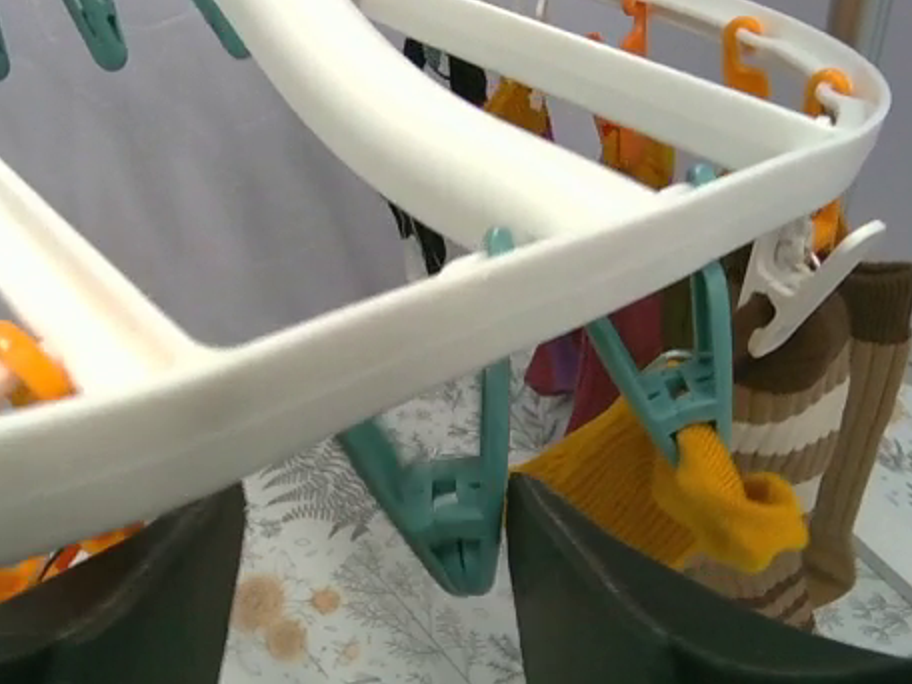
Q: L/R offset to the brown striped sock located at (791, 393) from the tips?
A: I'd say 13 cm to the right.
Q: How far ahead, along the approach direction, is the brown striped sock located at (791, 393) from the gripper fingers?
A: 7 cm forward.
